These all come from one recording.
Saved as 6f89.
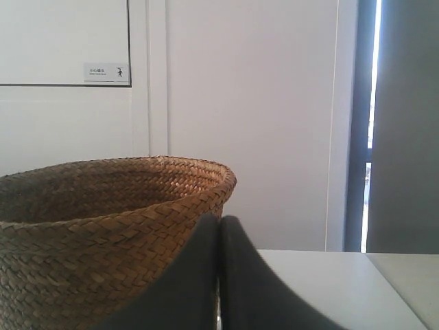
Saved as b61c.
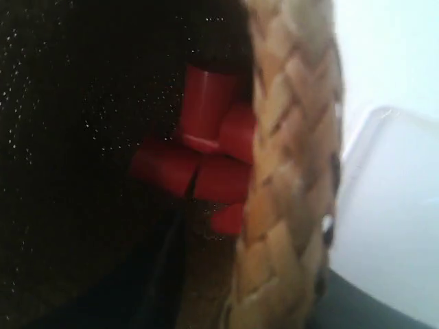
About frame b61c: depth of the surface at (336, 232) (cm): 36.3
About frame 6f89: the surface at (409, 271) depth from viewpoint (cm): 62.3
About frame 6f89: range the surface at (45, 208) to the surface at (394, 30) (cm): 84.3
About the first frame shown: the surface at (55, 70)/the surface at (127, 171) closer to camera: surface at (127, 171)
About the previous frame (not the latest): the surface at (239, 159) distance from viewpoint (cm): 99.3
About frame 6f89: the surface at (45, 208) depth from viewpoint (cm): 40.7
